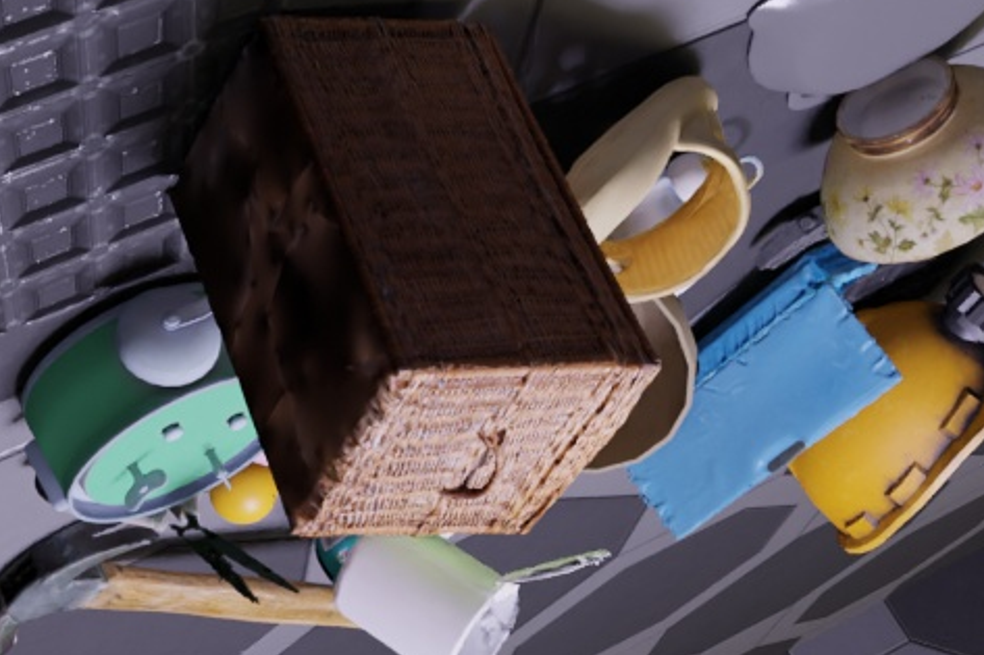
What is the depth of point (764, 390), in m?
1.33
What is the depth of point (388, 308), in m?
0.70
